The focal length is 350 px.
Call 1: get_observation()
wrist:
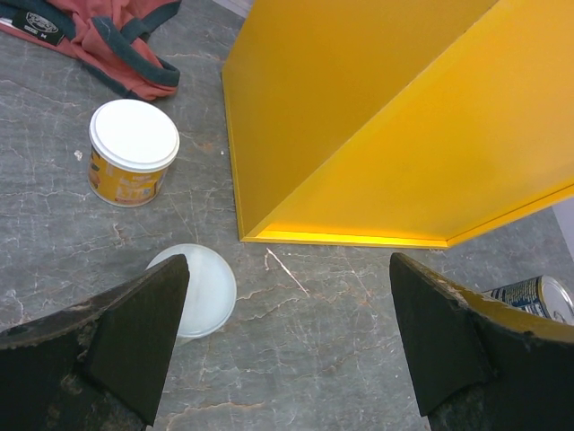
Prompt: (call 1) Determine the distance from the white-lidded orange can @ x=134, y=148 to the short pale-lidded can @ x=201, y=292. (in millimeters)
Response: They're about 122 millimetres apart.

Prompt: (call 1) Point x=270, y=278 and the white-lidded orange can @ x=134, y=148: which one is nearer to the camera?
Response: The closer one is the white-lidded orange can @ x=134, y=148.

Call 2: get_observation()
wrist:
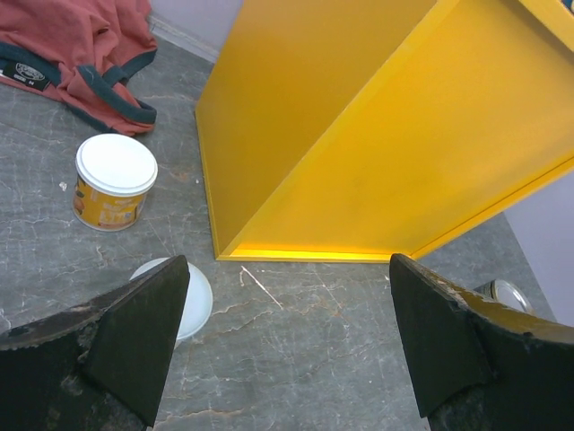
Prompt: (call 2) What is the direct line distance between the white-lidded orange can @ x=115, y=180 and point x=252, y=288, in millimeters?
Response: Around 186 millimetres.

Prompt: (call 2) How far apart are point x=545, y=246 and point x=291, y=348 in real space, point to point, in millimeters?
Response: approx 789 millimetres

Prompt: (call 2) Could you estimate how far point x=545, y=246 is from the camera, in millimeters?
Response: Close to 857 millimetres.

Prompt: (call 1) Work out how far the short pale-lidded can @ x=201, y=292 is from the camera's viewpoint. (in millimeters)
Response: Depth: 251 millimetres.

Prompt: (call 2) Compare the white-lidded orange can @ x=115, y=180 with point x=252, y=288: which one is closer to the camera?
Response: I'd say the white-lidded orange can @ x=115, y=180.

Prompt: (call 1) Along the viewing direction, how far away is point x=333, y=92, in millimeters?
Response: It's 245 millimetres away.

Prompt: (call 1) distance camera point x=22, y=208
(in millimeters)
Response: It's about 277 millimetres away.

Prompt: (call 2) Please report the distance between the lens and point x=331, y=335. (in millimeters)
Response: The camera is 422 millimetres from point x=331, y=335.

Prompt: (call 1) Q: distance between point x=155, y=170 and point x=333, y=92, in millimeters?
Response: 150 millimetres

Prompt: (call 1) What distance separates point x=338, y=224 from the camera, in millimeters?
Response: It's about 390 millimetres away.

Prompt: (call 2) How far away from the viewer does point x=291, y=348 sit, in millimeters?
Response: I'd estimate 385 millimetres.

